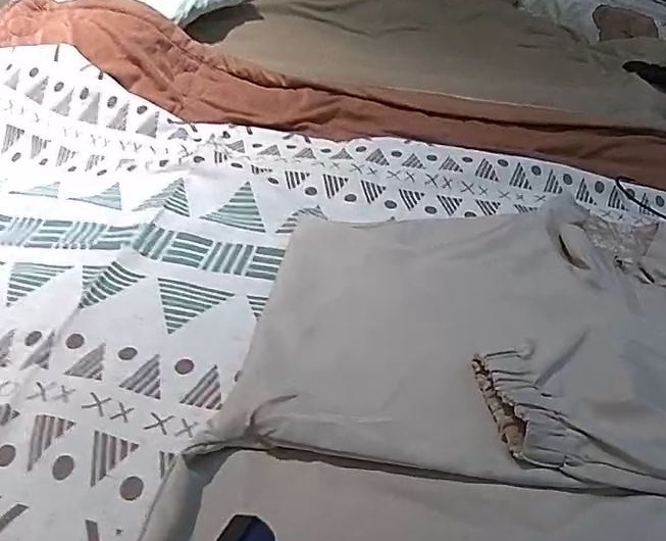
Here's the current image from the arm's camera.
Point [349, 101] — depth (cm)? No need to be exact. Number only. 91
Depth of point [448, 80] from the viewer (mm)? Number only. 1007
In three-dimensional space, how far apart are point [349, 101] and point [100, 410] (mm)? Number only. 644
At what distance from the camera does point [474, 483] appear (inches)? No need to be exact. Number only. 14
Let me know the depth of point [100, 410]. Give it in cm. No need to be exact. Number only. 39
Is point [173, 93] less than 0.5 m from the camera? no
